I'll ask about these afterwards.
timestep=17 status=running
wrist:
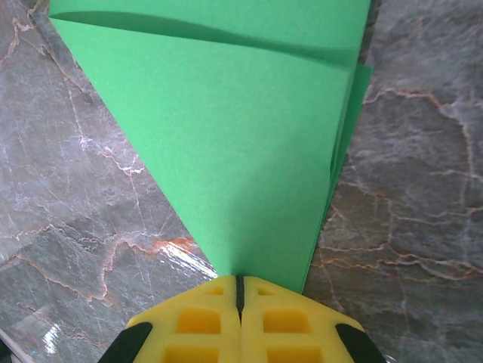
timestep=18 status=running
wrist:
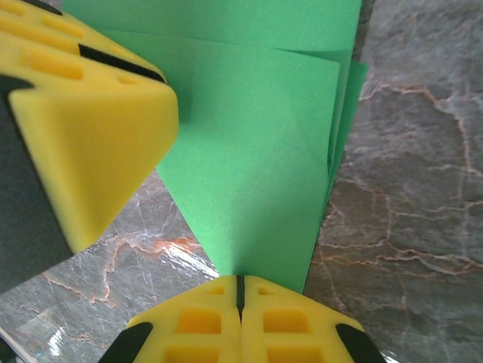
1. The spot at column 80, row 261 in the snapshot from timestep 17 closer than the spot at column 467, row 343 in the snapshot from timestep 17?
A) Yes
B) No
B) No
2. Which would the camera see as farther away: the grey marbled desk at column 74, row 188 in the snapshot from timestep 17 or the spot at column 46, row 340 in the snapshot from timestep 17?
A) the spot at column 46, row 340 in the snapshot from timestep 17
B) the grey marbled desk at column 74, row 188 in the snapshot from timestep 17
A) the spot at column 46, row 340 in the snapshot from timestep 17
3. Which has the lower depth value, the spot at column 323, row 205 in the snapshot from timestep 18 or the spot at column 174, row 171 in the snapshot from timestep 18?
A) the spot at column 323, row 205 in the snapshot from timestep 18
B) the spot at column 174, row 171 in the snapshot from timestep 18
A) the spot at column 323, row 205 in the snapshot from timestep 18
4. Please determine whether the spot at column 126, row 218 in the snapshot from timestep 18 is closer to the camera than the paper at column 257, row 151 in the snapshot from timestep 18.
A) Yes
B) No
B) No
